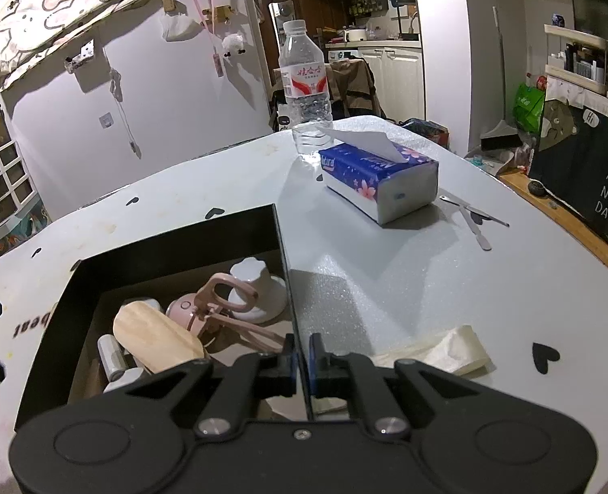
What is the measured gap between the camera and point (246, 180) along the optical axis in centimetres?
44.4

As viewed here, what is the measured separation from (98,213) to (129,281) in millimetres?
348

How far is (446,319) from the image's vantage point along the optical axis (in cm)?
20.1

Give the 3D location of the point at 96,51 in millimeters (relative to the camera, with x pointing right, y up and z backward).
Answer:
(-798, 773, -767)

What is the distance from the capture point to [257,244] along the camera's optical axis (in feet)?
0.832

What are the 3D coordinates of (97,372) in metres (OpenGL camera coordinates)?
(-0.167, -0.098, -0.185)

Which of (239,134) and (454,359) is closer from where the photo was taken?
(454,359)

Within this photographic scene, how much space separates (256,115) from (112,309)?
1.090m

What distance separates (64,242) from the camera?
429 millimetres

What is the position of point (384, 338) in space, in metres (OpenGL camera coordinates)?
(0.056, -0.064, -0.199)

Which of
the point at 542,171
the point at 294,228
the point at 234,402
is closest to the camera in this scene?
the point at 234,402

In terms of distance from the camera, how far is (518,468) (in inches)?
1.26

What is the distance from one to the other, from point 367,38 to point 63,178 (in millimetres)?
2541

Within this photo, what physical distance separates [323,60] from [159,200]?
33.8 cm

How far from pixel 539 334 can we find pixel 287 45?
453 mm

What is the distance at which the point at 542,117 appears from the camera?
3.231ft

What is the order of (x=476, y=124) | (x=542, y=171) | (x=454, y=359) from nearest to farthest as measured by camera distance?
(x=454, y=359), (x=542, y=171), (x=476, y=124)

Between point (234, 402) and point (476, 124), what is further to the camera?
point (476, 124)

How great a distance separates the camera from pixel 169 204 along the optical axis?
1.427 ft

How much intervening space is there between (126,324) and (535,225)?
1.337 ft

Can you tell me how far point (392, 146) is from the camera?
0.858 ft

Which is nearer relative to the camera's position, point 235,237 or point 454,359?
point 454,359

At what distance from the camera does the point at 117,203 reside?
19.58 inches
